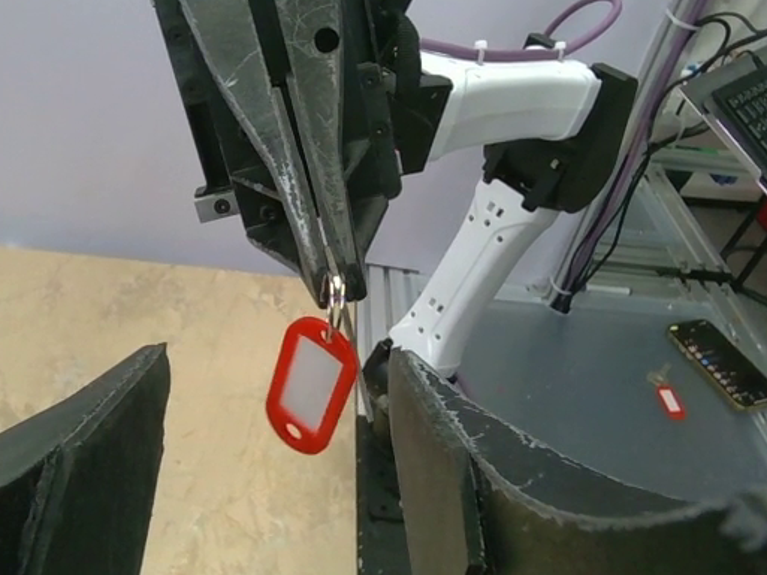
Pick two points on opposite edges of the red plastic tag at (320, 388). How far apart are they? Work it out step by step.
Physical size ≈ 2.0 cm
Edge pixels: (274, 376), (346, 395)
Apparent size = √((346 − 274)² + (395 − 376)²) = 74 px
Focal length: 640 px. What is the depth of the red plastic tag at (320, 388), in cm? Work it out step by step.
Depth = focal length × physical size / apparent size = 640 × 2.0 / 74 = 17.3 cm
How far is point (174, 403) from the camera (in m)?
0.750
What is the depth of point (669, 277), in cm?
102.3
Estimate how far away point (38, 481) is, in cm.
7.6
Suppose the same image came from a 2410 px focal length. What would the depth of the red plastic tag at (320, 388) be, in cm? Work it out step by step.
Depth = focal length × physical size / apparent size = 2410 × 2.0 / 74 = 65.1 cm
